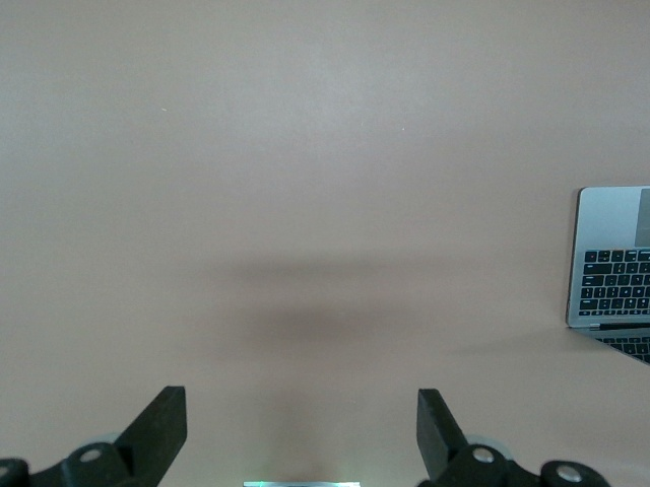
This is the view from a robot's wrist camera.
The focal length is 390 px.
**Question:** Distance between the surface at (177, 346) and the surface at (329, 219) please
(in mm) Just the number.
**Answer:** 306

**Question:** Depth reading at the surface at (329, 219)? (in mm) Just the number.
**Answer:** 563

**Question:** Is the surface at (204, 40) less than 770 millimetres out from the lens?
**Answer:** Yep.

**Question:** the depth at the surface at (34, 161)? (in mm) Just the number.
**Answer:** 551

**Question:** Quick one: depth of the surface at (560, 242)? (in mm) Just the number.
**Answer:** 567

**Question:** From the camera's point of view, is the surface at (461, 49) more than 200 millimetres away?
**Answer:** Yep.

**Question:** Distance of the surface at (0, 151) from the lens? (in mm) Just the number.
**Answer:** 548

